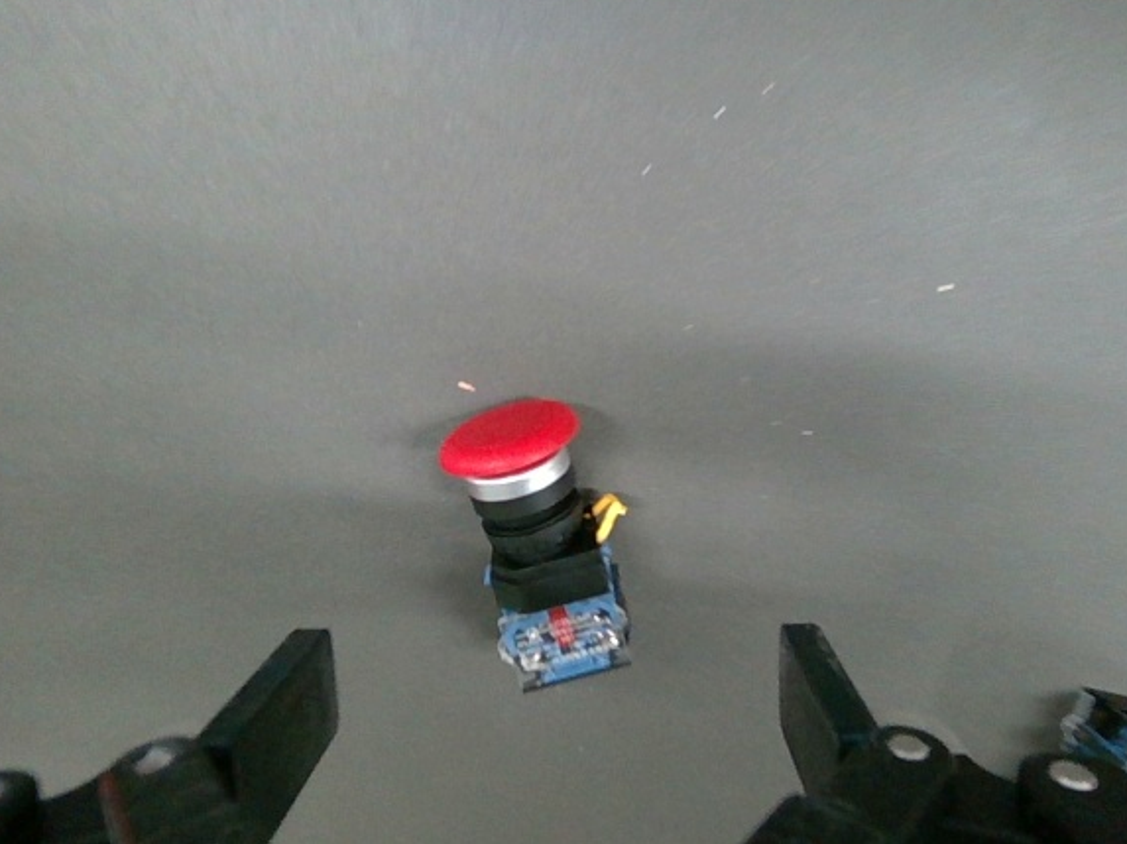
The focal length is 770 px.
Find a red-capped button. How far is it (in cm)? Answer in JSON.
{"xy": [508, 439], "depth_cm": 20.3}
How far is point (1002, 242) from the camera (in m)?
0.226
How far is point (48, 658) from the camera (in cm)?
23.7
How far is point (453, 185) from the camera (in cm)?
21.2
